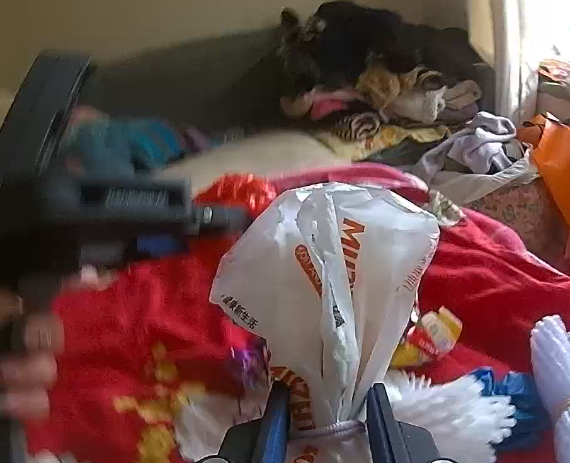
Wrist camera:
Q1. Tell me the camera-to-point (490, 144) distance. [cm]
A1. 132.2 centimetres

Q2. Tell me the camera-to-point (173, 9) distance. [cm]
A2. 209.4 centimetres

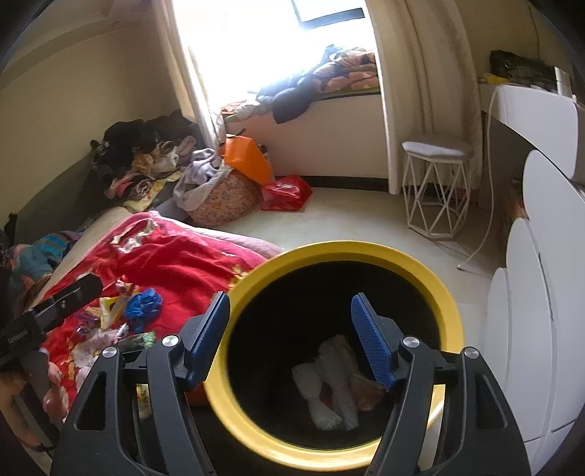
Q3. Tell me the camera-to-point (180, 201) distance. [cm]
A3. 152.0 centimetres

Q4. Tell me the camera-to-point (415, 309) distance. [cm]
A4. 23.1 centimetres

